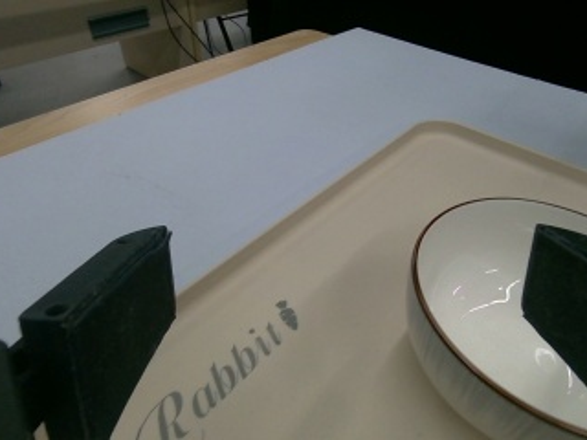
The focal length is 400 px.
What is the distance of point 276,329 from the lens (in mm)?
208

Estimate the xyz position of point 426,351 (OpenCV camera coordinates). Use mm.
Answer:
(52, 51, 154)

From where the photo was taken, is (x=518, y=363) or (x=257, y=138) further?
(x=257, y=138)

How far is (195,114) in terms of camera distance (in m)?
0.387

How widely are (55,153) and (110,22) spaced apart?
47.54 inches

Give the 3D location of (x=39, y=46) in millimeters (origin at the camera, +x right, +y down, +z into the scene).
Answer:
(-753, -515, 1185)

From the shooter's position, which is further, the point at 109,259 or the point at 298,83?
the point at 298,83

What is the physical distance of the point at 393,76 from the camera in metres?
0.474

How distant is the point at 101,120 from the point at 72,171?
10.3cm

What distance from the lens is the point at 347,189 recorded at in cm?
29.6

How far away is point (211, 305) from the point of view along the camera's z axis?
218 mm

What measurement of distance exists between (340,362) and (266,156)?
19.2cm

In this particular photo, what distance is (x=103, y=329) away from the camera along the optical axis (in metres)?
0.065

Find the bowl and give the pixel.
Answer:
(483, 303)

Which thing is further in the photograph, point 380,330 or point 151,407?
point 380,330

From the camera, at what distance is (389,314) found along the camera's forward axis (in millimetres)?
216

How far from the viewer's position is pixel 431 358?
15.1cm

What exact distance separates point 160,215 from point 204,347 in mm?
112
